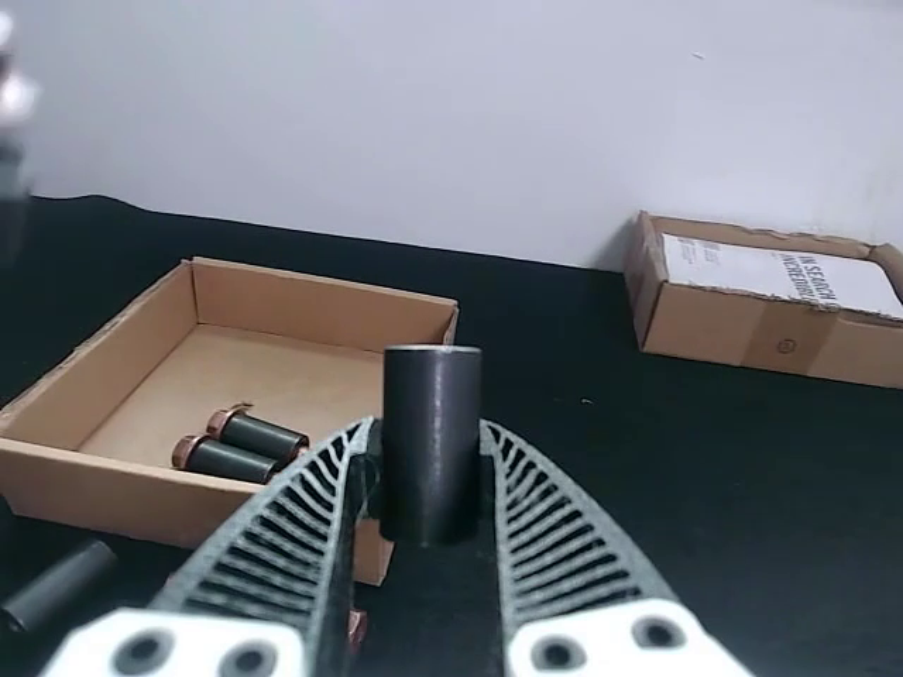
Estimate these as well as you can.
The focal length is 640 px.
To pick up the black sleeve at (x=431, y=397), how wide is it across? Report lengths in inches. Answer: approx. 0.7 in
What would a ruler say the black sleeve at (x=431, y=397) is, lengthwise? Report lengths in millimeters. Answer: approx. 37 mm
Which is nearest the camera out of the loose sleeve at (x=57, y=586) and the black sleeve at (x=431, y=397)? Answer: the black sleeve
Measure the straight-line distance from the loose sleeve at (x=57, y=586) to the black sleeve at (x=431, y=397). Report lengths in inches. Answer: approx. 7.6 in
